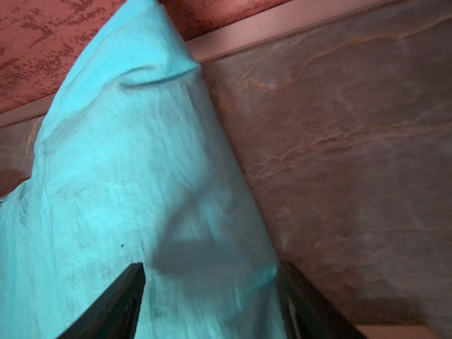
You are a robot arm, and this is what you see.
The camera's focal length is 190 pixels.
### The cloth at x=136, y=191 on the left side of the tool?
yes

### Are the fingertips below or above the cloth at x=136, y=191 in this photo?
below

